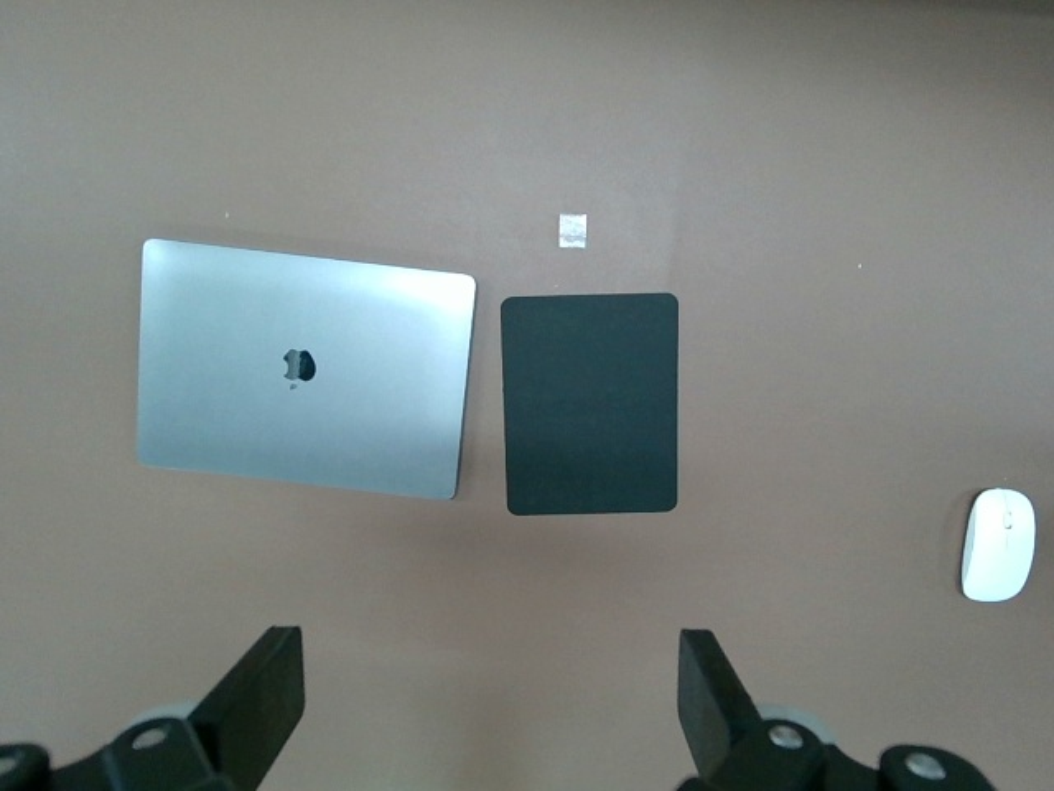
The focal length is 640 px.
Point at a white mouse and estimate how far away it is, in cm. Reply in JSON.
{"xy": [1000, 531], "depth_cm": 59.8}
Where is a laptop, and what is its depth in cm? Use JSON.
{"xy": [302, 369], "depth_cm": 58.5}
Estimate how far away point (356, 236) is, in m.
0.58
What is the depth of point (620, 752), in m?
0.65
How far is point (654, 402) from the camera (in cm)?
60.1
